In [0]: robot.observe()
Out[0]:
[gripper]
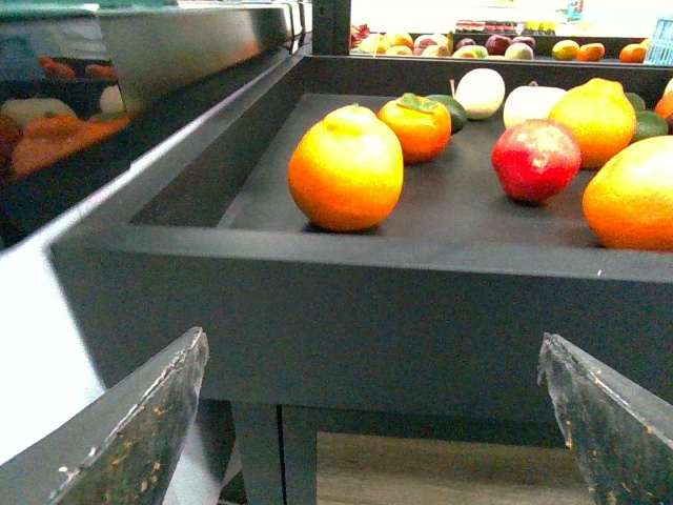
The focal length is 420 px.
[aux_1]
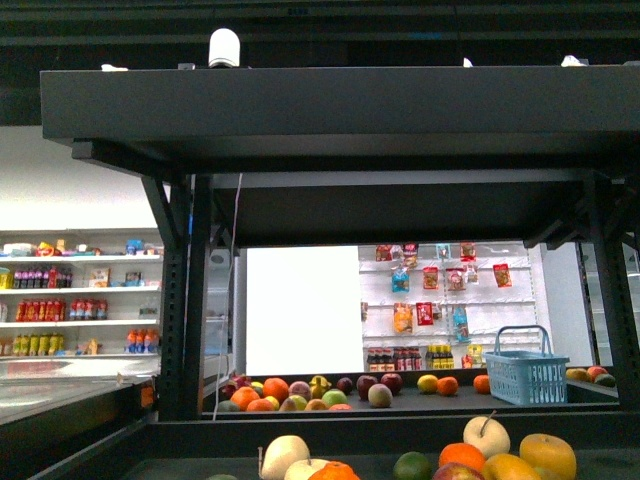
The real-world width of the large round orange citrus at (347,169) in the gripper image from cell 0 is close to 8.8 cm.
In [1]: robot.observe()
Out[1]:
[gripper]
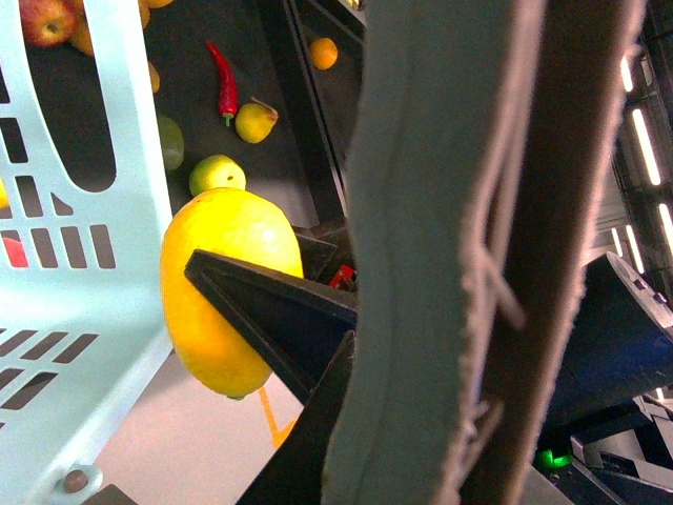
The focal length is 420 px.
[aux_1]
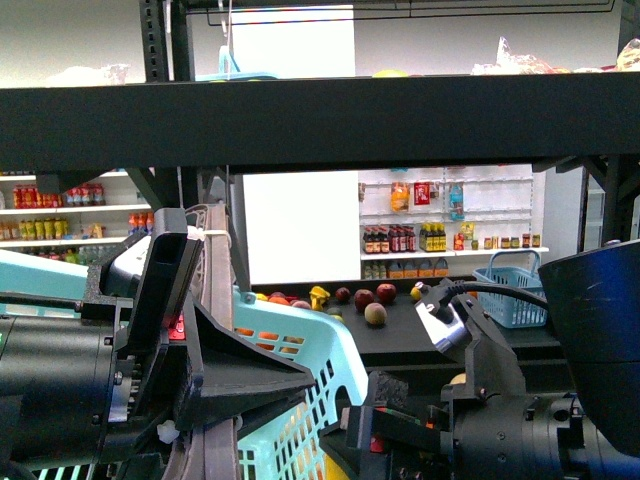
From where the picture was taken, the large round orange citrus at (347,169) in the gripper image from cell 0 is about 28.0 cm away.
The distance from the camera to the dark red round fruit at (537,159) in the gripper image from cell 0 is 35.0 cm.
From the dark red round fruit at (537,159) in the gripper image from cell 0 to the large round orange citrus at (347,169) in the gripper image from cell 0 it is 17.8 cm.
